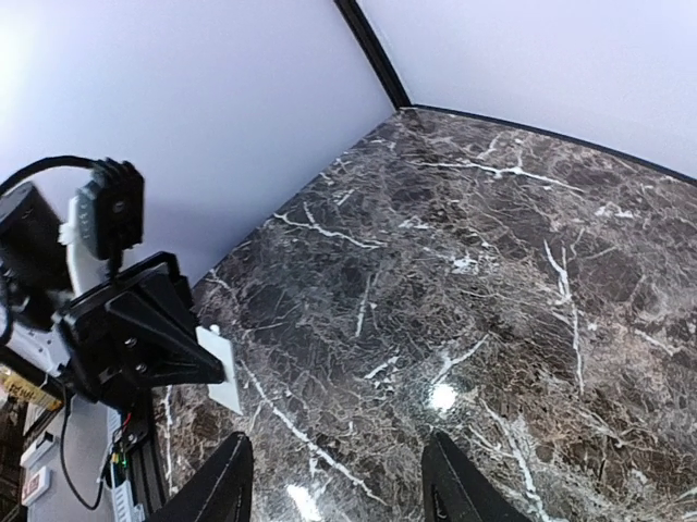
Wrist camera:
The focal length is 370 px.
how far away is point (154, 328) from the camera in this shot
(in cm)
18.7
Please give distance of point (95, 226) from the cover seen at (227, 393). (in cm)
11.6
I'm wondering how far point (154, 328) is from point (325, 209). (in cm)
45.1
